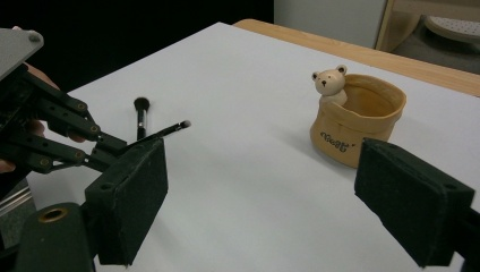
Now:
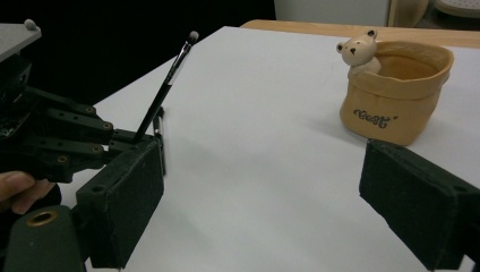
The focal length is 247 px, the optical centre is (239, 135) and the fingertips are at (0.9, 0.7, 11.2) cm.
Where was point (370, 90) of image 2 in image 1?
[335, 118]
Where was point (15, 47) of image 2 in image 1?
[19, 61]
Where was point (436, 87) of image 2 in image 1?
[389, 125]
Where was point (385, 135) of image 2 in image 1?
[344, 158]
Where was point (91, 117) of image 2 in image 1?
[80, 115]
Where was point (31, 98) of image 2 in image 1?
[25, 87]
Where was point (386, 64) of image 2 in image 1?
[355, 93]
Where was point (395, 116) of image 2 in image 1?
[353, 144]
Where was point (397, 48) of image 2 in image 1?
[365, 82]
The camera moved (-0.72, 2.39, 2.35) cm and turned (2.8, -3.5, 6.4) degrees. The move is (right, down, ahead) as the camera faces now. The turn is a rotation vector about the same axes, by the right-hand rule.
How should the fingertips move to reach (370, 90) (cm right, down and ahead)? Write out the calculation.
In image 1: (335, 118)
Lens distortion: small
Without the rotation = (335, 118) rotated by (-2.8, 3.5, -6.4) degrees = (351, 118)
Shift in y = 118 − 90 = 28 px
Pixels from centre = 118 − 135 = -17 px
Depth = (focal length × move down − pixels from centre × move ahead) ÷ shift = (247 × 2.39 − (-17) × 2.35) ÷ 28 = (590.33 − (-39.95)) ÷ 28 = 630.28 ÷ 28 = 22.5 cm
Right of the camera ≈ 12.1 cm
Down from the camera ≈ -4.2 cm
From the fingertips = (right, down, depth) − fingertips = (12.1, -4.2, 22.5) − (0.9, 0.7, 11.2) = (11.2, -4.9, 11.3) cm
Between the fingers? no
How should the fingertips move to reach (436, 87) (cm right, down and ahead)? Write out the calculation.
In image 1: (389, 125)
Lens distortion: small
Without the rotation = (389, 125) rotated by (-2.8, 3.5, -6.4) degrees = (409, 119)
Shift in y = 119 − 87 = 32 px
Pixels from centre = 119 − 135 = -16 px
Depth = (focal length × move down − pixels from centre × move ahead) ÷ shift = (247 × 2.39 − (-16) × 2.35) ÷ 32 = (590.33 − (-37.6)) ÷ 32 = 627.93 ÷ 32 = 19.6 cm
Right of the camera ≈ 15.8 cm
Down from the camera ≈ -3.9 cm
From the fingertips = (right, down, depth) − fingertips = (15.8, -3.9, 19.6) − (0.9, 0.7, 11.2) = (14.9, -4.6, 8.4) cm
Between the fingers? no
